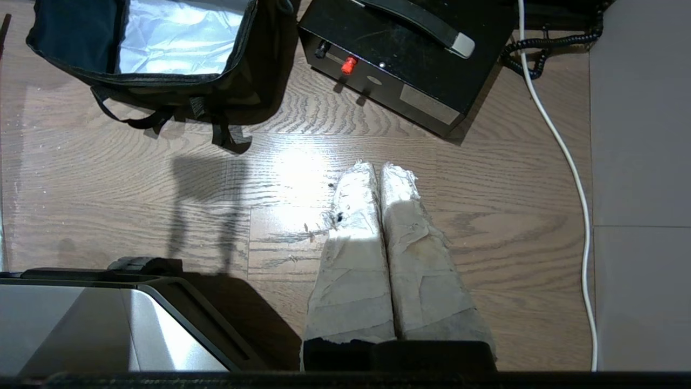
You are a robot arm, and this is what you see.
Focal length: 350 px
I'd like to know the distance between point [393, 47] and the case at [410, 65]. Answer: 3.7 cm
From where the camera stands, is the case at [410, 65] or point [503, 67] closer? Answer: the case at [410, 65]
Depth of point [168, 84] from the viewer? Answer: 48.4 cm
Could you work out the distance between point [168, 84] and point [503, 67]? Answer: 56.6 cm
